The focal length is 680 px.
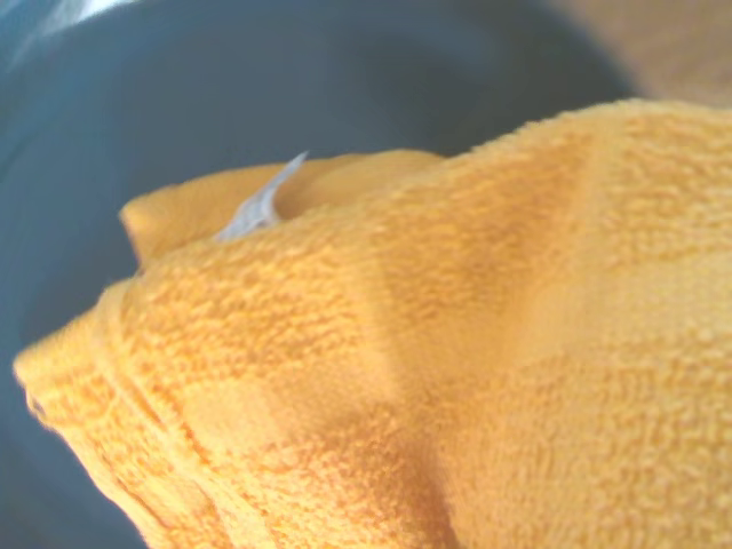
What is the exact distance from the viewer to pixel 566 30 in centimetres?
20.8

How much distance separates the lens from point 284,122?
0.654 ft

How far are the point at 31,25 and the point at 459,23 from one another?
12.1 centimetres

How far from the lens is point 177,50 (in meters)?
0.20

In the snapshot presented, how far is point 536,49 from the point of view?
207 millimetres

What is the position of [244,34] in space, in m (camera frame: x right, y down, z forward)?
(-0.038, -0.070, 0.197)

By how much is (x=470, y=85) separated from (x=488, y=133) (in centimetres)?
1.5

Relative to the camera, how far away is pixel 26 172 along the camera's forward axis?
0.19m

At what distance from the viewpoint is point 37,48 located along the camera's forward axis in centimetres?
19.2

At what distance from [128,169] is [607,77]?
0.14m

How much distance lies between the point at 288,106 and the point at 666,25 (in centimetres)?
11.8

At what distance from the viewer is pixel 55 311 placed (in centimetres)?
19.6

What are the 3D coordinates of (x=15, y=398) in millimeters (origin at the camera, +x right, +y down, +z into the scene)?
(-102, 34, 195)

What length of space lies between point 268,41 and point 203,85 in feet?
0.07

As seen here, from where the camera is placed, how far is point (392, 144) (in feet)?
0.66

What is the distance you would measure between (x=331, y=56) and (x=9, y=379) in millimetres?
130

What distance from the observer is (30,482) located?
0.20 meters

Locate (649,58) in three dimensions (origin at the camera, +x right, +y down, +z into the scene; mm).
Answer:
(84, -67, 211)
